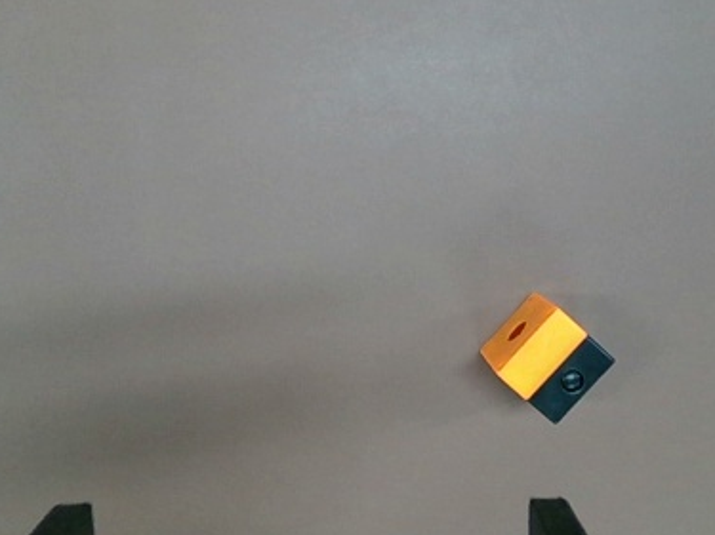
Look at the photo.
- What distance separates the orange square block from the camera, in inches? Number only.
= 22.8
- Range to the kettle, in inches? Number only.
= kettle not found
